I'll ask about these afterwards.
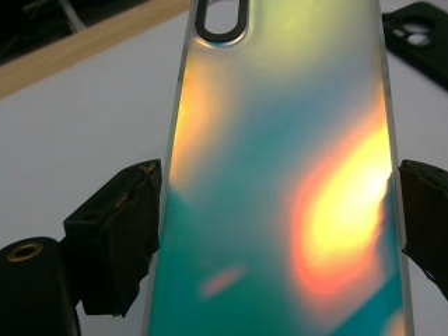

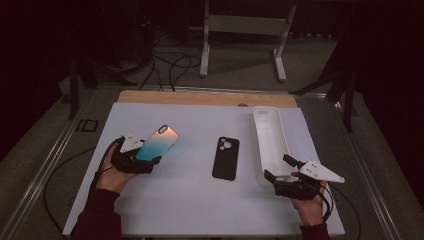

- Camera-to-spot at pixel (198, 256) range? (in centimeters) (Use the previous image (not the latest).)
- 8.2 centimetres
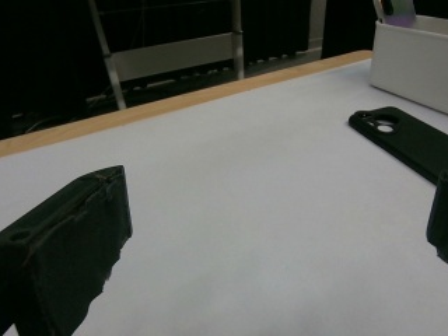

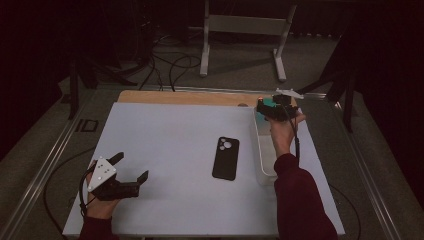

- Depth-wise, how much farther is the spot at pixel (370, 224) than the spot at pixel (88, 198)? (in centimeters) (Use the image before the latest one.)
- 16.6 centimetres
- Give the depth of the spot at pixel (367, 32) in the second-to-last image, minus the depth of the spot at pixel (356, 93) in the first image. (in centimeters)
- 117.8 centimetres
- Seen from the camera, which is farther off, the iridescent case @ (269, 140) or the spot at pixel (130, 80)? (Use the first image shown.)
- The spot at pixel (130, 80)
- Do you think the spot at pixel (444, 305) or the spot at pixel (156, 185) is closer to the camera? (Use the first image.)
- The spot at pixel (156, 185)
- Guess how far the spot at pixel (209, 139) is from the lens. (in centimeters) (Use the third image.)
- 37.2 centimetres
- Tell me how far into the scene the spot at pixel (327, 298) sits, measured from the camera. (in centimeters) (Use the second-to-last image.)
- 19.4 centimetres
